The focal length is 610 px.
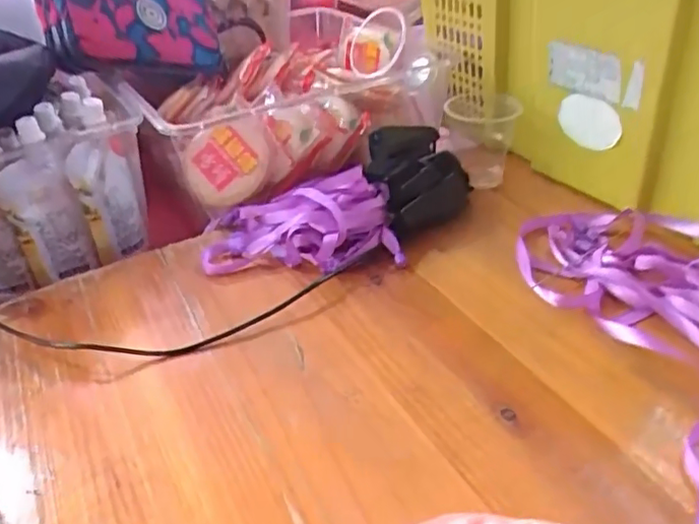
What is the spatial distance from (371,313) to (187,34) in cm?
43.6

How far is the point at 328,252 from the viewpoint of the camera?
0.466 meters

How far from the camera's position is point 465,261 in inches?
18.46

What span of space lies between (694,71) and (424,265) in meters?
0.236

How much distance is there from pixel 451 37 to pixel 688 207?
29.1 cm

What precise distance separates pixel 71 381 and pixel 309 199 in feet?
0.710

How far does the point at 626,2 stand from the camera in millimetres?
578

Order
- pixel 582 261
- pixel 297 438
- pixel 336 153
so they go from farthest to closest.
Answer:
pixel 336 153, pixel 582 261, pixel 297 438

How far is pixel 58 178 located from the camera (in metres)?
0.517

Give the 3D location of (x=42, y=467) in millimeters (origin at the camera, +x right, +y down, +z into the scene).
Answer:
(-173, 116, 345)

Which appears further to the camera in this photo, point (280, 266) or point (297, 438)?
point (280, 266)

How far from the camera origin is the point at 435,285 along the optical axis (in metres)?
0.443

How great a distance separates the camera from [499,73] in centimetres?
60.4

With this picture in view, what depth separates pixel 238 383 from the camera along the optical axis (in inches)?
15.13

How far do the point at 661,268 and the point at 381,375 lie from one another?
209mm

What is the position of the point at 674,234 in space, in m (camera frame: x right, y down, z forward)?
(0.251, -0.022, 0.463)

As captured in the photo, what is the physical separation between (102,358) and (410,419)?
20.8 cm

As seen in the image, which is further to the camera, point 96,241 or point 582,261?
point 96,241

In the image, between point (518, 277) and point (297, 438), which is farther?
point (518, 277)

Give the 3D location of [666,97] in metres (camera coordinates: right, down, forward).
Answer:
(0.237, -0.123, 0.448)

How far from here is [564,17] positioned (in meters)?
0.552

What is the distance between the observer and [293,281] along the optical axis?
1.558 ft

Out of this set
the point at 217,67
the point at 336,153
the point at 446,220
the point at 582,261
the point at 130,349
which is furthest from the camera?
the point at 217,67
